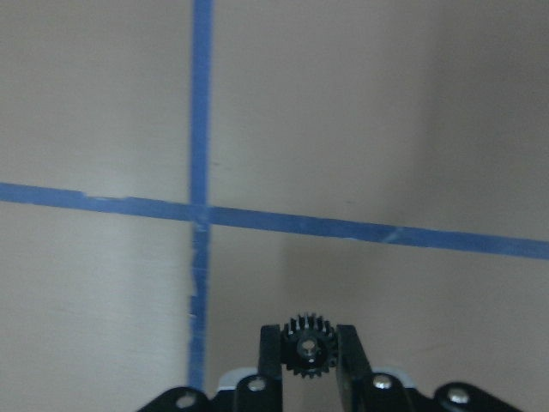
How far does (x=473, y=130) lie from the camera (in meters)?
0.191

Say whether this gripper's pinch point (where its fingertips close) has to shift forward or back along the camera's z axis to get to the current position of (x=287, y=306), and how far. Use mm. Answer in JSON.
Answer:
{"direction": "forward", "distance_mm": 65}

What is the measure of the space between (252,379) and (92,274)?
0.500ft

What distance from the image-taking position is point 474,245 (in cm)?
20.7

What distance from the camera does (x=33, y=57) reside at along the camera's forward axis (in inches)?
7.80

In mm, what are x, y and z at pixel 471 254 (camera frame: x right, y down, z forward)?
(102, 25, 208)

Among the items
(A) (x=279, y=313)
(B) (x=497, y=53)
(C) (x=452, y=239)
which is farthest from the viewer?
(A) (x=279, y=313)

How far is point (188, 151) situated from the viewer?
0.672 ft

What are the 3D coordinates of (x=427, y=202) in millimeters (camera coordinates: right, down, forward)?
(77, -3, 202)

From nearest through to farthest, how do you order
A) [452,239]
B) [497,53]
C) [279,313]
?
[497,53] → [452,239] → [279,313]

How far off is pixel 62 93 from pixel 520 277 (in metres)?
0.256

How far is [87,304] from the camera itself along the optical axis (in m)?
0.235

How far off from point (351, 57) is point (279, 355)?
0.136 meters

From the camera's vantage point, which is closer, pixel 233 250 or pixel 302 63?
pixel 302 63

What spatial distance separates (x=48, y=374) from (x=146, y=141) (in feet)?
0.550

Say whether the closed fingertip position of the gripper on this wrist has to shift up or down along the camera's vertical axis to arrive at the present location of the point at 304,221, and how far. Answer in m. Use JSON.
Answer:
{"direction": "up", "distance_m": 0.050}

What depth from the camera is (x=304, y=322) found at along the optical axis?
0.495ft

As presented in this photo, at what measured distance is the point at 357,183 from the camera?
0.665 ft

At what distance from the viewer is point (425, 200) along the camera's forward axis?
202 mm

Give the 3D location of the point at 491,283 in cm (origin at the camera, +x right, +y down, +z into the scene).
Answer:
(11.5, 4.1, 21.2)

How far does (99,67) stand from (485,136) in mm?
192

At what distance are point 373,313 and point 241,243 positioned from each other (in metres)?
0.084

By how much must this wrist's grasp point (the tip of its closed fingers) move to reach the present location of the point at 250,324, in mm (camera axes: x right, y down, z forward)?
(-27, 10, 70)

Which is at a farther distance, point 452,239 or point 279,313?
point 279,313

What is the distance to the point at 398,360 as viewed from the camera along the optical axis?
229 millimetres

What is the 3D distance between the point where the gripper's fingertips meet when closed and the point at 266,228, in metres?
0.073
